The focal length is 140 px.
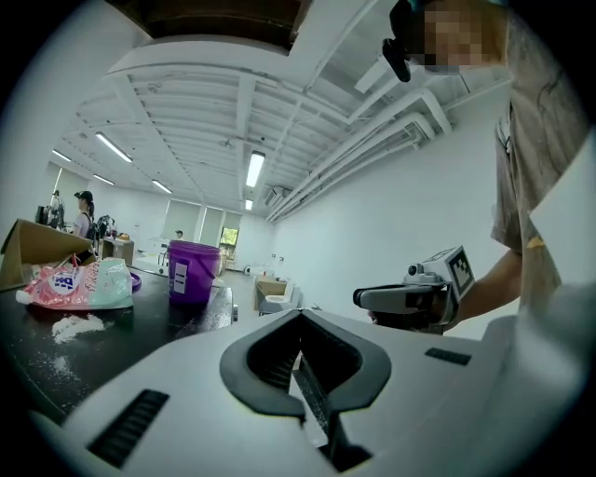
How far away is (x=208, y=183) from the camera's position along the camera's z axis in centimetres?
350.5

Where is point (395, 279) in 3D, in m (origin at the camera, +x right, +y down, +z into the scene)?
(0.897, 0.339, 1.121)

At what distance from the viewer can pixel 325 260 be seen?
217.6 centimetres

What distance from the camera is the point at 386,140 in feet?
3.815

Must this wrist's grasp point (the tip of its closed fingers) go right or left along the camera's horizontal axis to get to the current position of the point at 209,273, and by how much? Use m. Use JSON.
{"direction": "left", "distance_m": 0.264}

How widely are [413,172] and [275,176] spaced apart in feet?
8.482

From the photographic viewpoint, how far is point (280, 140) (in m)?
1.514

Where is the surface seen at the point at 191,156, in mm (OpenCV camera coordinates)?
(-2215, -1788, 2301)

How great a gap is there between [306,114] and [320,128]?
26.3 centimetres

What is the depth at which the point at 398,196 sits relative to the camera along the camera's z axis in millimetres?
1193

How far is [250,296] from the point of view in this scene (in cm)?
308.6

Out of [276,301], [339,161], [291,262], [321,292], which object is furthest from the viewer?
[291,262]

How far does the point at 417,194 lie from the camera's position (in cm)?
100.1

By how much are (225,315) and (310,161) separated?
249.4 centimetres

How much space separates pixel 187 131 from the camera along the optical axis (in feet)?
5.211

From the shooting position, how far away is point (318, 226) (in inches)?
100.53

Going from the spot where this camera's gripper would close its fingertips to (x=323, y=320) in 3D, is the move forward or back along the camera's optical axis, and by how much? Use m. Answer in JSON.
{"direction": "back", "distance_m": 0.020}

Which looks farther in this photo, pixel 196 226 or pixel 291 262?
pixel 196 226

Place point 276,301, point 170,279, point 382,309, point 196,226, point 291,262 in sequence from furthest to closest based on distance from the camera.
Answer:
1. point 196,226
2. point 291,262
3. point 276,301
4. point 170,279
5. point 382,309

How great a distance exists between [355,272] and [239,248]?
3.511 meters

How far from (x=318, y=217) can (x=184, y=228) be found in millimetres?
4099

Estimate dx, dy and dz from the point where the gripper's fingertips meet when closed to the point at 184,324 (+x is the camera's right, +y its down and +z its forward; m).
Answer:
(-0.251, 0.126, 0.124)

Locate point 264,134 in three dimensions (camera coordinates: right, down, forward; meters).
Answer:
(-0.459, -1.539, 1.718)

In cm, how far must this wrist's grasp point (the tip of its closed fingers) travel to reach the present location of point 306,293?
253.9

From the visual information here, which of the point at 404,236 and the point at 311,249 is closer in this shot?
the point at 404,236

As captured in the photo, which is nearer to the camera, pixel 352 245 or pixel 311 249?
pixel 352 245

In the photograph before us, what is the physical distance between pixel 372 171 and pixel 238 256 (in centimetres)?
395.3
